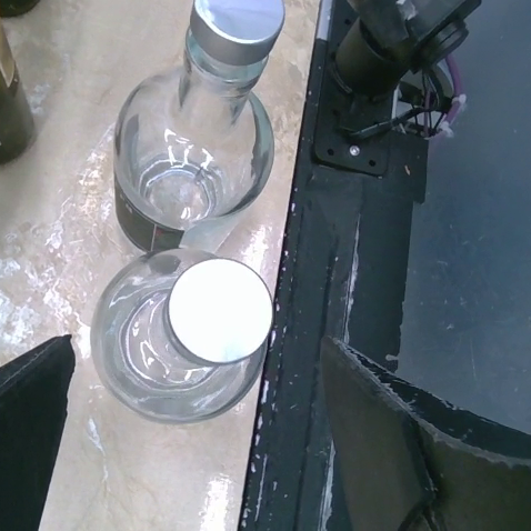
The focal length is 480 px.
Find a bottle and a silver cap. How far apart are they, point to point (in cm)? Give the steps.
Bottle: at (192, 139), depth ≈ 24.0 cm
Silver cap: at (236, 24), depth ≈ 16.5 cm
Gap in the image plane ≈ 2.8 cm
Depth gap = 24.0 - 16.5 = 7.5 cm
Straight-line distance = sqrt(gap in the image plane^2 + depth gap^2) = sqrt(2.8^2 + 7.5^2) = 8.0 cm
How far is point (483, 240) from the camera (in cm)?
44.4
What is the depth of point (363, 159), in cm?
43.3
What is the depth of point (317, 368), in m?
0.390
